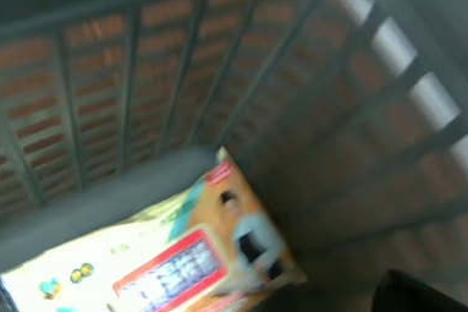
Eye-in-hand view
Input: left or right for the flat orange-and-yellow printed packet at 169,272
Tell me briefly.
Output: That's left.
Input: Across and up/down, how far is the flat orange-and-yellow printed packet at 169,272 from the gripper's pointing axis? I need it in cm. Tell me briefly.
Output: It's 1.0 centimeters left and 15.3 centimeters down.
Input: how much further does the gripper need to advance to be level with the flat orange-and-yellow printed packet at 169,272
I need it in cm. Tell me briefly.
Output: 16.8 centimeters forward.
